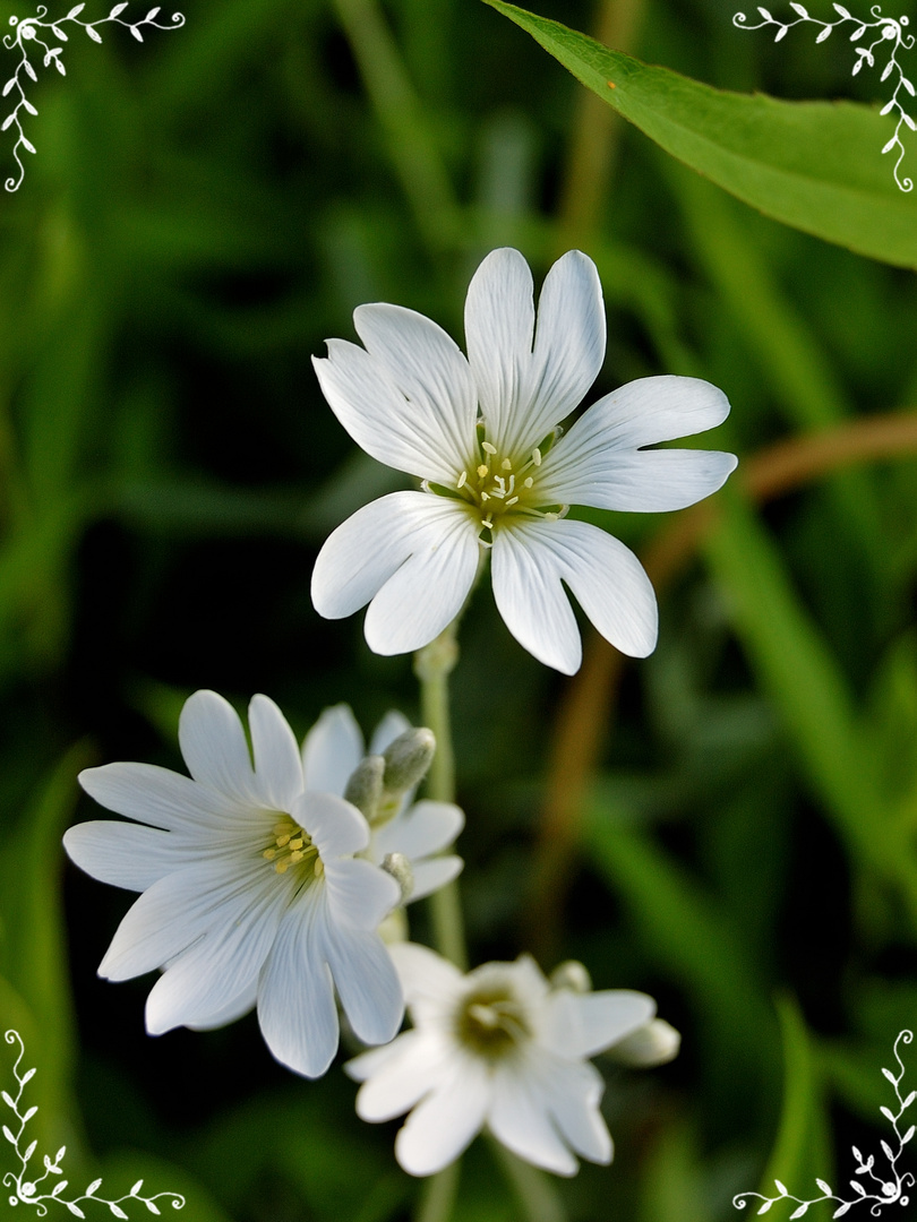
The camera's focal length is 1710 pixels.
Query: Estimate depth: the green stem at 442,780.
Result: 3.4 inches
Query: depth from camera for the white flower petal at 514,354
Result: 3.1 inches
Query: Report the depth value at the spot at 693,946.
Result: 4.4 inches
